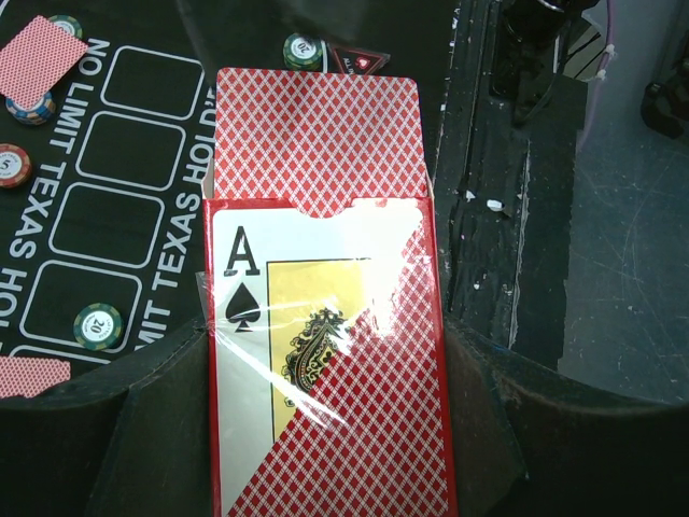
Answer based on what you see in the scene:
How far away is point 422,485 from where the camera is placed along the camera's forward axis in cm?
11.0

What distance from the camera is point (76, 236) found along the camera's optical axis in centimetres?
39.4

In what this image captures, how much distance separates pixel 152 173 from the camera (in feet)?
1.36

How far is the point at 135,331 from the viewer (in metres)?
0.38

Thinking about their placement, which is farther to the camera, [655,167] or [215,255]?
[655,167]

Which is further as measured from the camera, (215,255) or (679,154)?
(679,154)

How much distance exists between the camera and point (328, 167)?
0.406 ft

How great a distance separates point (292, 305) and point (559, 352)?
39.2 centimetres

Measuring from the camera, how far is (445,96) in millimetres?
468

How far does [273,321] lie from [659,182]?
21.11 inches

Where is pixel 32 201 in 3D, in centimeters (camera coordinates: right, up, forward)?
(-28.9, 5.7, 39.6)

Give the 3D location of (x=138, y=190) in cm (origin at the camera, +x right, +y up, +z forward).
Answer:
(-19.3, 7.0, 40.9)

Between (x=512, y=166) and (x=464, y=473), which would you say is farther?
(x=512, y=166)

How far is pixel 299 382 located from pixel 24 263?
15.35 inches

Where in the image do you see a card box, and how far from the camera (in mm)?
[324, 367], 113 mm

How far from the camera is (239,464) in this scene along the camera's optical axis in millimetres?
106

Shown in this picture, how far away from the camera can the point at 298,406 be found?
0.363 ft
